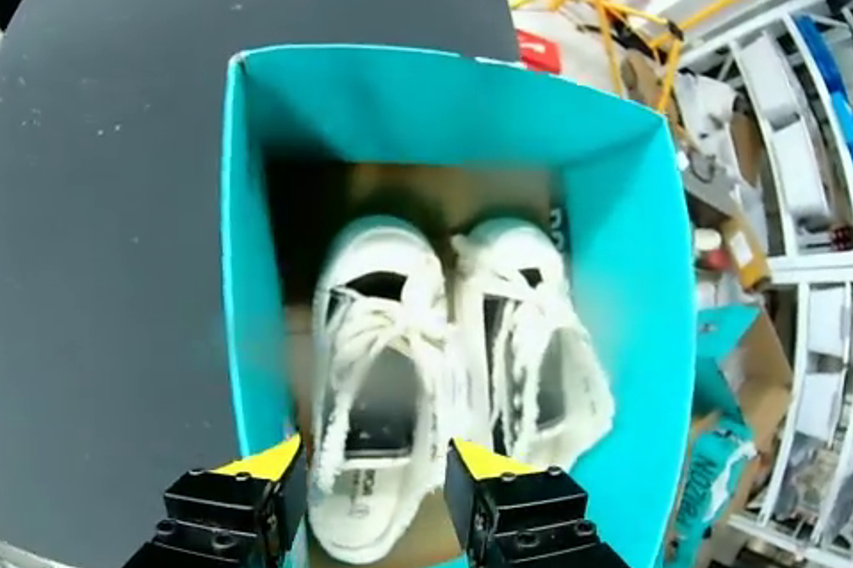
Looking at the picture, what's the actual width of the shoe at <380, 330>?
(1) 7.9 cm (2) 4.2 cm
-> (1) 7.9 cm
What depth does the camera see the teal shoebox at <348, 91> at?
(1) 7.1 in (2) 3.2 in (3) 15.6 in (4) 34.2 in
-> (1) 7.1 in
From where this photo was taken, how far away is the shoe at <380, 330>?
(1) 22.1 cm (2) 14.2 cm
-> (1) 22.1 cm
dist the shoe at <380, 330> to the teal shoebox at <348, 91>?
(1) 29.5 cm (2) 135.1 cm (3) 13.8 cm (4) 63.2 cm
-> (3) 13.8 cm
